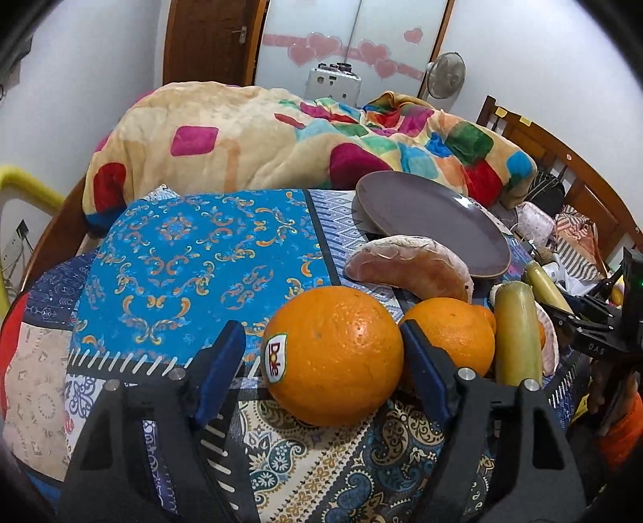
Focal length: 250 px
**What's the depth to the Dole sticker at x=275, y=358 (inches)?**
3.5 in

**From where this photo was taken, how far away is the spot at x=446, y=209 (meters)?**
0.289 m

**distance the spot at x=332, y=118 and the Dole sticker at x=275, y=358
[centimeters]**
88.9 cm

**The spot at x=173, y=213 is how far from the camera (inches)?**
7.9 in

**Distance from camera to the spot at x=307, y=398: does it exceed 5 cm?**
Yes

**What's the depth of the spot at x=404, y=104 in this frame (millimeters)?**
877 mm

